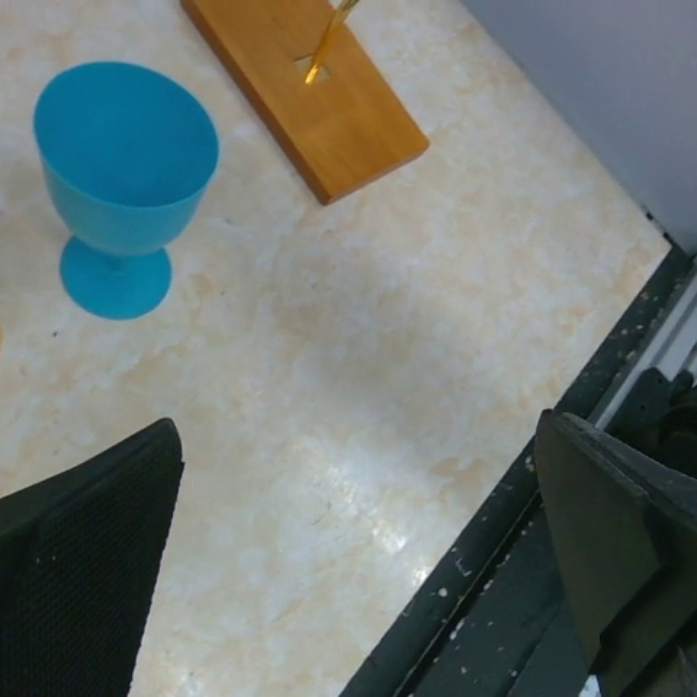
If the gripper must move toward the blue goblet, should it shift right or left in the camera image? Left.
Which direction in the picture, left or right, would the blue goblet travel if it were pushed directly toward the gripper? Right.
